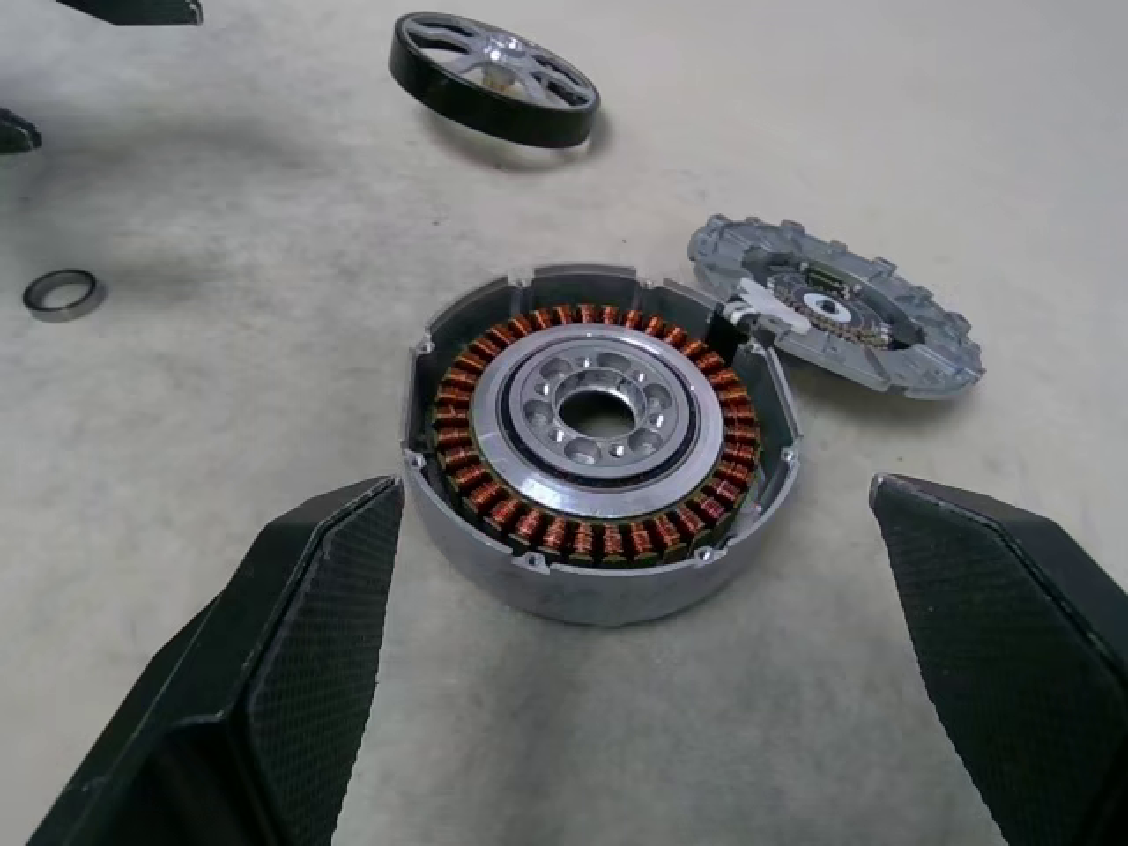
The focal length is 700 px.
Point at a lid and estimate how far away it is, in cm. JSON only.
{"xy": [832, 307], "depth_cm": 16.4}
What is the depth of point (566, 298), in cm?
15.1
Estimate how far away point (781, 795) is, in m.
0.103
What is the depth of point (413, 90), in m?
0.192
